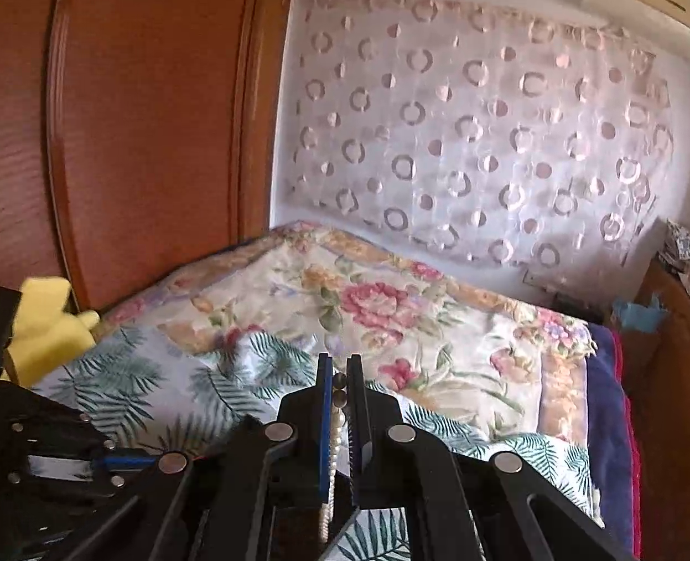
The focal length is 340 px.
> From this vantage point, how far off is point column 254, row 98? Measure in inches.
45.7
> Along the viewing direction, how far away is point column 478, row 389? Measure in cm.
79.2
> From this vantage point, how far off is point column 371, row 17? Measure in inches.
61.5
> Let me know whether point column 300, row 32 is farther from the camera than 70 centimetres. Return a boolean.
true
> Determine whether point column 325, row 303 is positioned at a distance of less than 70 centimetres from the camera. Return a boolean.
false
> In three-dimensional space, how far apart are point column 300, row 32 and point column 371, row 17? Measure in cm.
49.1
